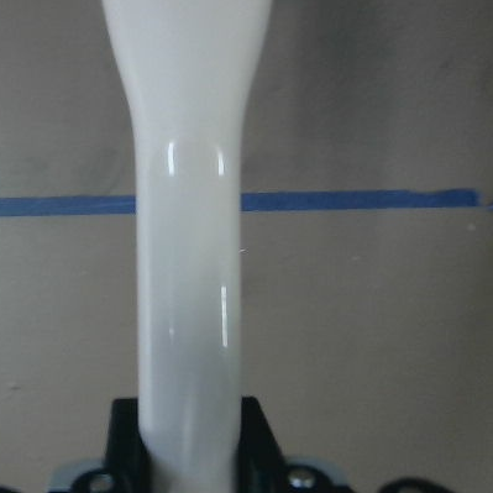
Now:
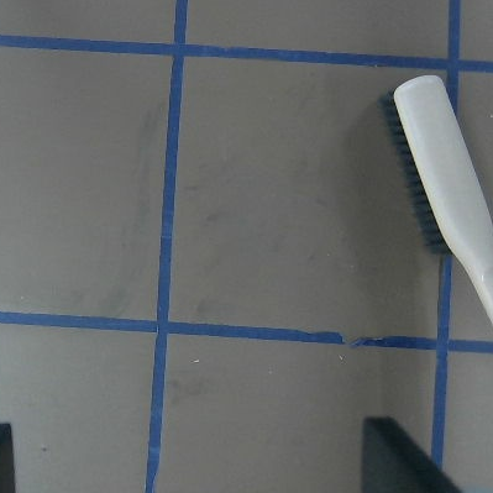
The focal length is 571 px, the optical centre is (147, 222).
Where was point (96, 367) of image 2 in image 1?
[81, 272]
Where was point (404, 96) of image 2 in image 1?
out of view
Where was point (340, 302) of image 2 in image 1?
[482, 140]
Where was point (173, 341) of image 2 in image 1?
hidden
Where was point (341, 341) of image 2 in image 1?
[475, 203]
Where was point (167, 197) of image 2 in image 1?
out of view
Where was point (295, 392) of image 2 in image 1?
[395, 283]
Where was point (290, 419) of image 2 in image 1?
[384, 320]
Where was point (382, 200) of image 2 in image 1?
out of view
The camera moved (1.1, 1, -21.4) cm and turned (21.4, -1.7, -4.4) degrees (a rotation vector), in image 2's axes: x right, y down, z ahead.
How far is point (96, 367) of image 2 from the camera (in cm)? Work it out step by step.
Same point in image 1: (81, 272)
Lens distortion: small
Without the rotation = (81, 272) rotated by (-21.4, 1.7, 4.4) degrees = (79, 499)
Parallax in y = 499 - 367 = 132 px
Pixels from centre = 499 - 222 = 277 px
Depth = (focal length × move down - pixels from centre × move ahead) / parallax = (571 × 1 - 277 × (-21.4)) / 132 = (571 - (-5927.8)) / 132 = 6498.8 / 132 = 49.2 cm
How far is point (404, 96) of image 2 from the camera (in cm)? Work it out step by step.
Same point in image 1: out of view, so can't triangulate
Depth by eye ≈ 45.4 cm
